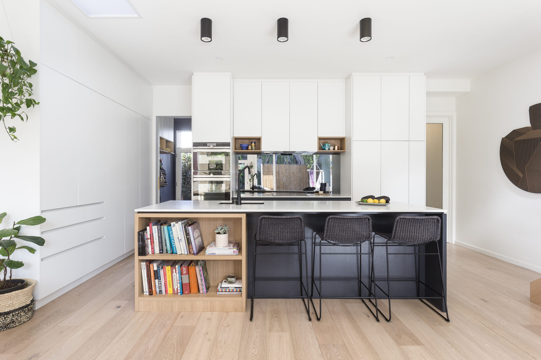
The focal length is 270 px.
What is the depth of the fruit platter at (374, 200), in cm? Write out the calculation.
Edge pixels: (356, 202), (389, 203)
Real size ≈ 32.7 cm
Size in the image = √((389 - 356)² + (203 - 202)²) = 33 px
Depth = focal length × real size / size in the image = 270 × 32.7 / 33 = 267.5 cm
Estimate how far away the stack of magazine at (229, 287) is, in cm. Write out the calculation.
Edge pixels: (217, 287), (242, 287)
Real size ≈ 21.6 cm
Size in the image = 242 - 217 = 25 px
Depth = focal length × real size / size in the image = 270 × 21.6 / 25 = 233.3 cm
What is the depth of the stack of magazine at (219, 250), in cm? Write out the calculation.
Edge pixels: (206, 248), (239, 247)
Real size ≈ 27.9 cm
Size in the image = √((239 - 206)² + (248 - 247)²) = 33 px
Depth = focal length × real size / size in the image = 270 × 27.9 / 33 = 228.3 cm
